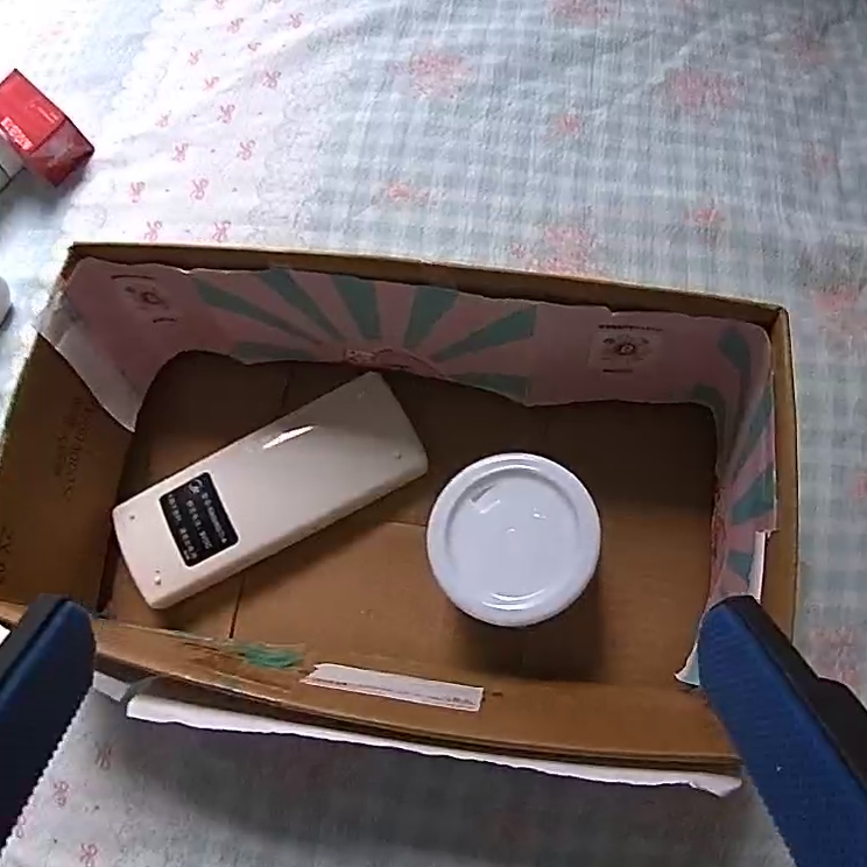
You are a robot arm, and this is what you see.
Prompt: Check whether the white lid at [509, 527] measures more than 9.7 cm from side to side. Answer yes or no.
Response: no

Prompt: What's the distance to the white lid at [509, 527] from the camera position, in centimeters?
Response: Relative to the camera, the white lid at [509, 527] sits at a depth of 27.6 cm.

